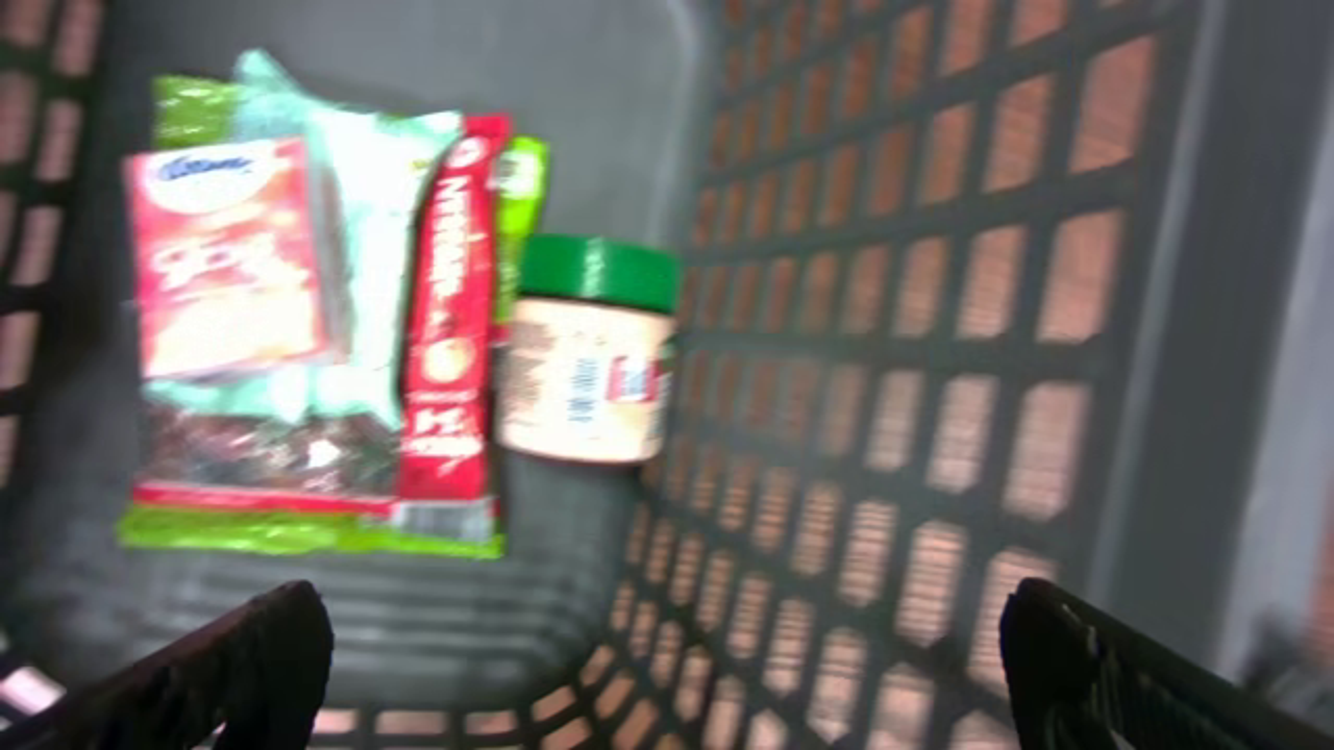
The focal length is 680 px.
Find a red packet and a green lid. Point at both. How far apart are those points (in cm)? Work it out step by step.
Red packet: pixel (442, 469), depth ≈ 25.3 cm
Green lid: pixel (595, 269), depth ≈ 24.8 cm
Gap across the image ≈ 9.4 cm
Depth gap = 25.3 - 24.8 = 0.5 cm
Total distance = sqrt(gap across the image^2 + depth gap^2) = sqrt(9.4^2 + 0.5^2) = 9.4 cm
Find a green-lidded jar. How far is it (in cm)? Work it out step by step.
Position in the image: (586, 384)
Edge pixels: (574, 458), (607, 240)
Size in pixels = sqrt((607 - 574)^2 + (458 - 240)^2) = 220 px
Actual size ≈ 8.1 cm
Depth = focal length * actual size / size in pixels = 680 * 8.1 / 220 = 25.0 cm
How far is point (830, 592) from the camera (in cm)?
18.4
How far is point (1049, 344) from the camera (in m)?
0.140
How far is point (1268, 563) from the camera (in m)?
0.104
